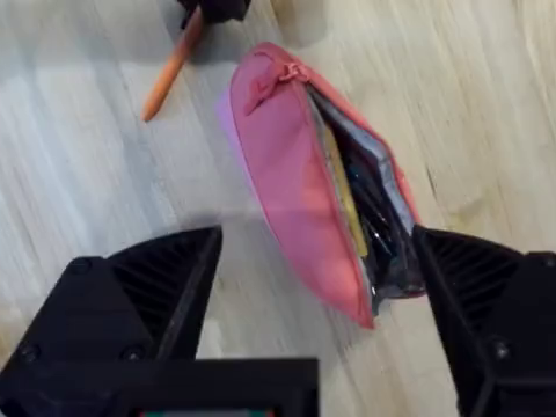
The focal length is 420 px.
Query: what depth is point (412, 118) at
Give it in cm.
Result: It's 38.3 cm away.
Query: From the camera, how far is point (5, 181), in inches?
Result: 13.9 in, roughly.
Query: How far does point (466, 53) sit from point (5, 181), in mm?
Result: About 414 mm.
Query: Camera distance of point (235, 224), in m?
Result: It's about 0.371 m away.
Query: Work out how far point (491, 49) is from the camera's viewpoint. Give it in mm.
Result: 389 mm.
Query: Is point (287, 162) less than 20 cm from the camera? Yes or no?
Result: No.
